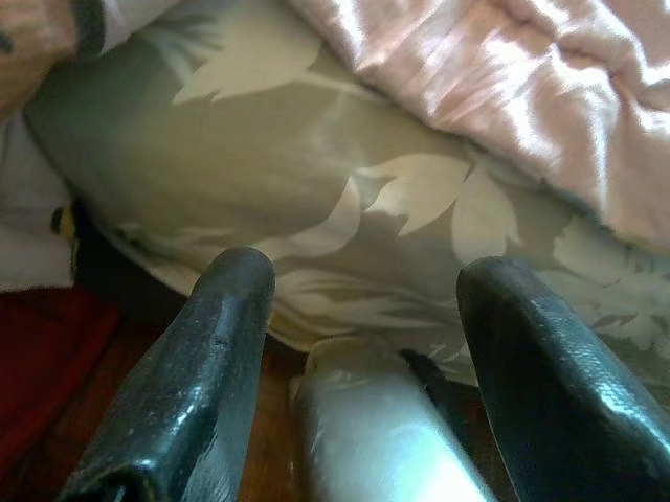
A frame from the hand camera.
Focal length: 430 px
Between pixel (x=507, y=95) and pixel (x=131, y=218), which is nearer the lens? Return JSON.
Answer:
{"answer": "pixel (x=507, y=95)"}
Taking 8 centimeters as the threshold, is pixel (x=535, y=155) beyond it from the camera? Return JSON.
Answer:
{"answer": true}
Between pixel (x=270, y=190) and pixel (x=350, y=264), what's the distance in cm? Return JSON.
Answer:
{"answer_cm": 5.6}
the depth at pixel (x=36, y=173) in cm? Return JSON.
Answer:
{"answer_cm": 19.2}
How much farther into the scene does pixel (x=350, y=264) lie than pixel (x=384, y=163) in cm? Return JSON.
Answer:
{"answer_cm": 3.6}
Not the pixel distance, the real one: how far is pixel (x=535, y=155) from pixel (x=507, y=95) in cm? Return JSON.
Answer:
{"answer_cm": 2.5}
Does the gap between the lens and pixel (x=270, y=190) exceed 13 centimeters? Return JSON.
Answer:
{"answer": true}
